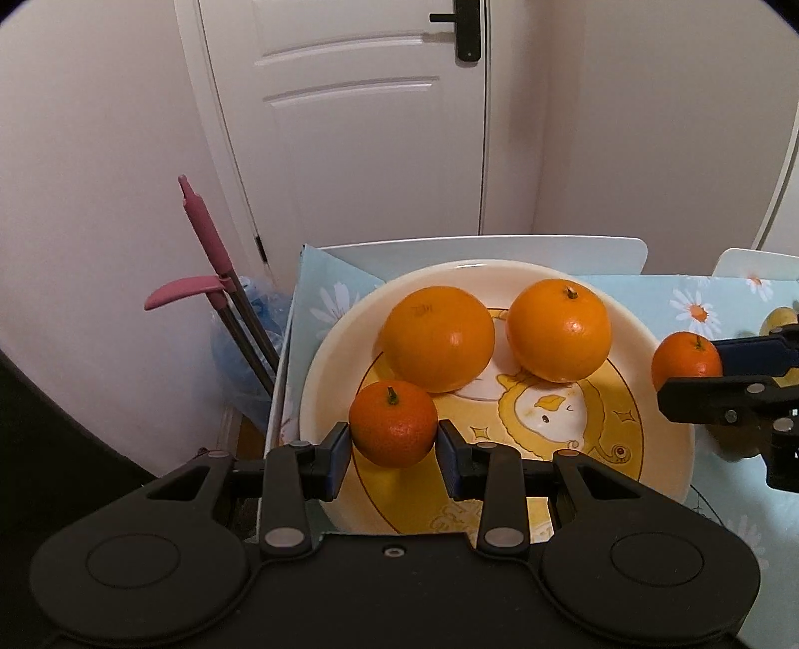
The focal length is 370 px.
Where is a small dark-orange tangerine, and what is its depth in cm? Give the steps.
Position in the image: (393, 425)
Opposite edges: (348, 424), (437, 424)
Apparent span = 437 - 348 = 89 px
Real span ~ 3.6 cm
Depth = focal length * real span / apparent span = 370 * 3.6 / 89 = 15.0 cm
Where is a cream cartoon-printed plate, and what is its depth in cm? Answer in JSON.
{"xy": [664, 430], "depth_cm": 15.7}
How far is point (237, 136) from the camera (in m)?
0.927
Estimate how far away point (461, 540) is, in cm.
6.1
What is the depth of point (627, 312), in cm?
19.9
